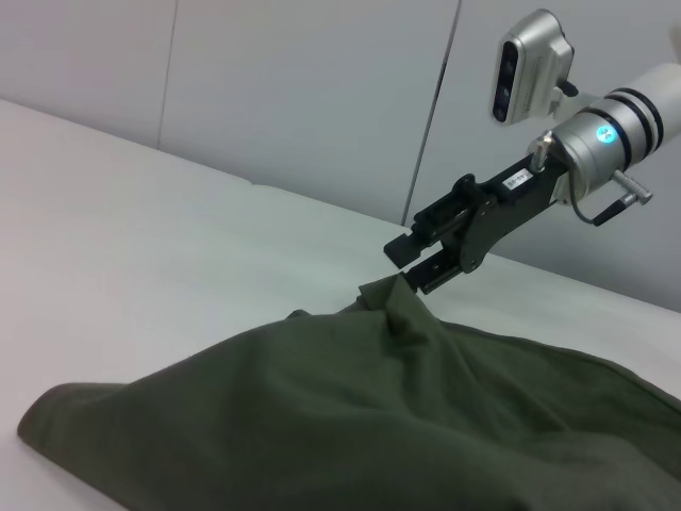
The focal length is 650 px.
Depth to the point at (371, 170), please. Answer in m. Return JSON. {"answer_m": 0.864}
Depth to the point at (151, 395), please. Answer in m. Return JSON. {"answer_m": 0.298}
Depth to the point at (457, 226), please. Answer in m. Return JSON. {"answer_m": 0.481}
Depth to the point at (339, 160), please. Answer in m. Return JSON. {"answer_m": 0.877}
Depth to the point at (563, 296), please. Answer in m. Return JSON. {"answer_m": 0.678}
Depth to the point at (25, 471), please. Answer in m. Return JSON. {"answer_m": 0.259}
